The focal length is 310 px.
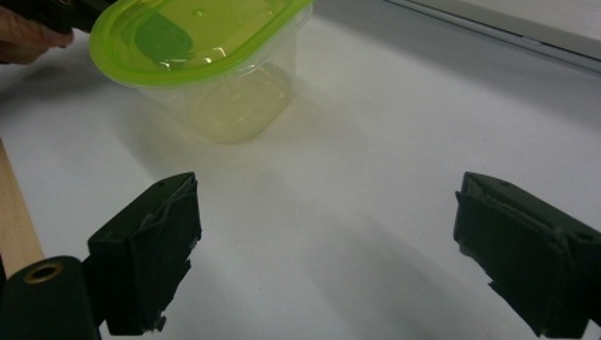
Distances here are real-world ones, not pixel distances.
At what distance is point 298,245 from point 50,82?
25.2 cm

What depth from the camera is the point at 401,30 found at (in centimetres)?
20.8

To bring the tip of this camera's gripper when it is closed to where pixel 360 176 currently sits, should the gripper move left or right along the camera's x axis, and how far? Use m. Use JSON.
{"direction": "right", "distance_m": 0.022}

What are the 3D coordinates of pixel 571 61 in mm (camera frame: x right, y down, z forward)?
(149, -59, 167)

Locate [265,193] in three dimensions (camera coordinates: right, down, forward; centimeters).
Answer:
(-1.8, 1.2, 16.0)

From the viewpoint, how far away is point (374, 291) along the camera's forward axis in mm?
125

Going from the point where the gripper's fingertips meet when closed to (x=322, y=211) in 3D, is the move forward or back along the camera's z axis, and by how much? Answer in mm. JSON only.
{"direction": "forward", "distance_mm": 36}

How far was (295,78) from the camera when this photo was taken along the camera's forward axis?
0.202 m

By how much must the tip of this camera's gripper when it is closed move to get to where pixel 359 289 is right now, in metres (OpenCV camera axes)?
(0.016, 0.043, 0.015)

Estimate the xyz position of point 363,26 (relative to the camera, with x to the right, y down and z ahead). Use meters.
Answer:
(0.045, -0.102, 0.217)

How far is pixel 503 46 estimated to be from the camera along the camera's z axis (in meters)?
0.184

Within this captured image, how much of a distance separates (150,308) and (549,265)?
0.269ft

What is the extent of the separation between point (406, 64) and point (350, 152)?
7.3cm

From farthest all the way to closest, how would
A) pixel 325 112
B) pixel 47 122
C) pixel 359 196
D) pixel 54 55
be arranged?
pixel 54 55 > pixel 47 122 > pixel 325 112 > pixel 359 196

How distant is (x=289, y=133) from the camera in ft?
0.584

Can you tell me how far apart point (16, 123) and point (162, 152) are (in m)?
0.134

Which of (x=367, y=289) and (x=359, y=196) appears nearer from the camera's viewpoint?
(x=367, y=289)

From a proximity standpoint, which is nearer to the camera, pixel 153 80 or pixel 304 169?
pixel 153 80

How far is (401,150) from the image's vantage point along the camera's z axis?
0.158 meters

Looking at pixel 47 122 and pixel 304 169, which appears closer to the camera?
pixel 304 169

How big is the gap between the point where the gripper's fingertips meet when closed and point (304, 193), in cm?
4.4

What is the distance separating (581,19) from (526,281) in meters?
0.179

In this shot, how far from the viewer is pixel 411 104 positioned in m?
0.173

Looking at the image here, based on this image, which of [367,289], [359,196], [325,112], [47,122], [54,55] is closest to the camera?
[367,289]

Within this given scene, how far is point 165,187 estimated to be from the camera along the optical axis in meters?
0.082

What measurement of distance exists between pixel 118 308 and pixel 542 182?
0.165 meters

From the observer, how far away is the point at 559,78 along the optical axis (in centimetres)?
16.5
